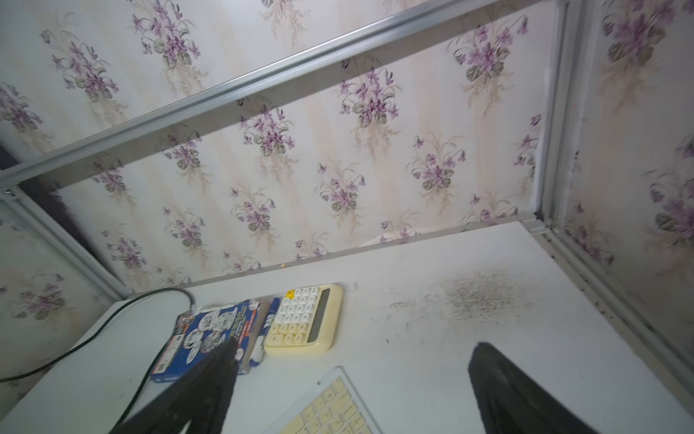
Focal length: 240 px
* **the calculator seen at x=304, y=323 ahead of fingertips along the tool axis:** 24.5 centimetres
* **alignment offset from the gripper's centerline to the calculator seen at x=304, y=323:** left by 8.2 centimetres, down by 26.5 centimetres
